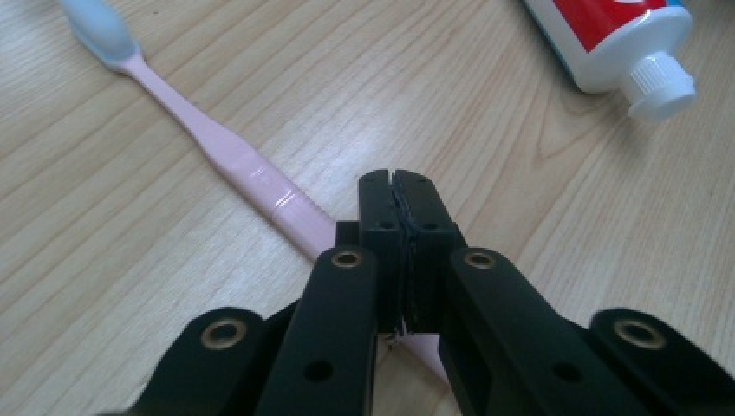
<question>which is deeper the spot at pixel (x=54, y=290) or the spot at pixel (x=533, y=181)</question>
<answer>The spot at pixel (x=533, y=181).</answer>
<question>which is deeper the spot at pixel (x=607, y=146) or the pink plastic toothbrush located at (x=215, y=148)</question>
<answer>The spot at pixel (x=607, y=146).</answer>
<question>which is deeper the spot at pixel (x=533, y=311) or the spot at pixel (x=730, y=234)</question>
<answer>The spot at pixel (x=730, y=234).</answer>
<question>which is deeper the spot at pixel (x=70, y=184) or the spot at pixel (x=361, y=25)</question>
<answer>The spot at pixel (x=361, y=25).</answer>
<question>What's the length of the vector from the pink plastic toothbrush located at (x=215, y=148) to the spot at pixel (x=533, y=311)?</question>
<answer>About 102 mm.</answer>
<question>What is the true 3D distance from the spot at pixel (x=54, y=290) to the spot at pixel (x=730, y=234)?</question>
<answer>About 222 mm.</answer>
